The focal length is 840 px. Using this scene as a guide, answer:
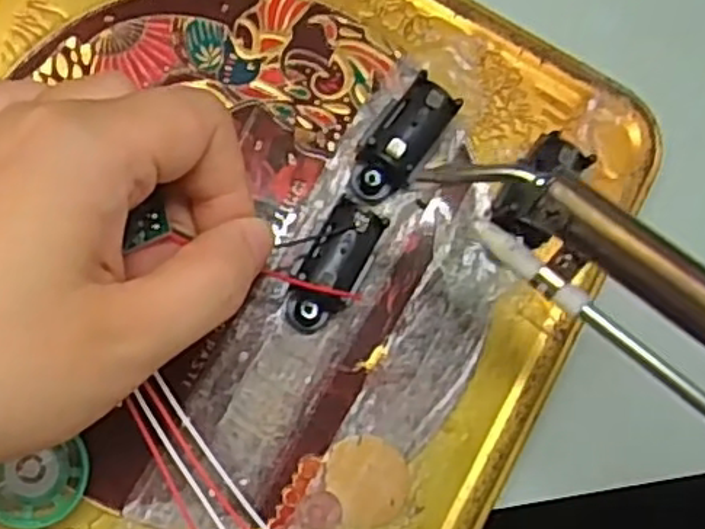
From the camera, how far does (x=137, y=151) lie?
0.171m

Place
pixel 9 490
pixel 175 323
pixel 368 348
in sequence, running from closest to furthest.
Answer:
pixel 175 323
pixel 9 490
pixel 368 348

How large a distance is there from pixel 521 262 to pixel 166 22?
4.65 inches

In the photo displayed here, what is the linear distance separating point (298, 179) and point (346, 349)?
4.8 centimetres

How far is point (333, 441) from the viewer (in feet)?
0.725

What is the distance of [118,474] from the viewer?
0.694 ft

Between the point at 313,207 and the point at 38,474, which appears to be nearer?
the point at 38,474

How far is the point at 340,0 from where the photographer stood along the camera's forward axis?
0.803 feet

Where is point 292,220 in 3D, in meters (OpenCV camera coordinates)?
(-0.016, -0.012, 0.229)

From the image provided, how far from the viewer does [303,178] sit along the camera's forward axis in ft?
0.762

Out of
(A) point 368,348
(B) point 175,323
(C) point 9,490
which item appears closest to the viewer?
(B) point 175,323

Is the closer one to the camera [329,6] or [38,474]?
[38,474]

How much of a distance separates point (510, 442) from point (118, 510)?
0.106m

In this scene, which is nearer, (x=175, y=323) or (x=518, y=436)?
(x=175, y=323)

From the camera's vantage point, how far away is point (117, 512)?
8.23 inches

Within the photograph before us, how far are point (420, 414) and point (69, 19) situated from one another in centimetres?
14.3

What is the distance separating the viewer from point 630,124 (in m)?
0.253

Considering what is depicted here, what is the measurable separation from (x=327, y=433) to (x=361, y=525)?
0.083 feet

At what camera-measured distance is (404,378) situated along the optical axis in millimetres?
228

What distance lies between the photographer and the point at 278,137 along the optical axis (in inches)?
9.19

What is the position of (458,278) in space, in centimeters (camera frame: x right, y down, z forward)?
(2.9, 0.4, 23.6)

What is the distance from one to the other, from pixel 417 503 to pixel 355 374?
38mm

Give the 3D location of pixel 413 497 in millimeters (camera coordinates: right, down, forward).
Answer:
(16, 62, 223)
